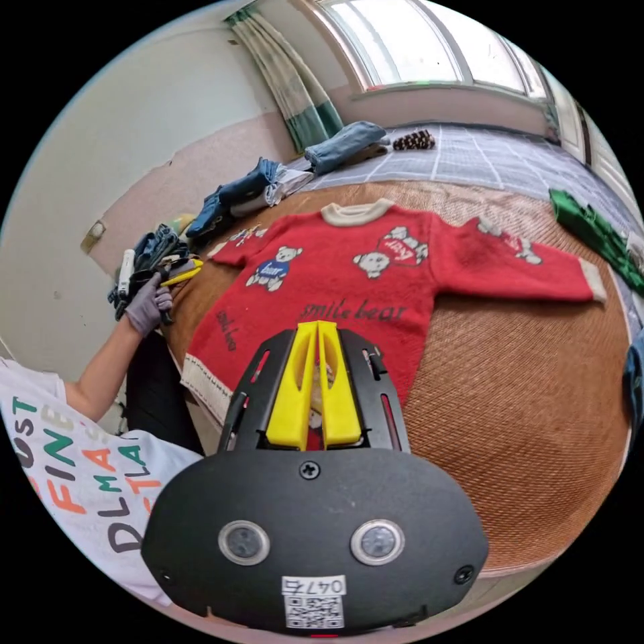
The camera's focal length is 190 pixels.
> From the camera, how far is pixel (302, 250)?
a. 40.6 cm
b. 28.6 cm
a
> I'm trying to figure out how much farther back pixel (310, 247) is than pixel (469, 398). Any idea?
a. 48.3 cm
b. 23.5 cm
b
> what is distance of pixel (306, 200) to the camera
a. 31.5 cm
b. 59.6 cm
b
> Depth ordering question: pixel (214, 239) in front of pixel (321, 280) relative to the camera?
a. No
b. Yes
a
> Give me the range from the camera to pixel (435, 240).
a. 27.6 cm
b. 52.6 cm
c. 14.5 cm
a
> Measure how far pixel (214, 239) and pixel (435, 240) are from each other.
a. 64.7 cm
b. 97.4 cm
b
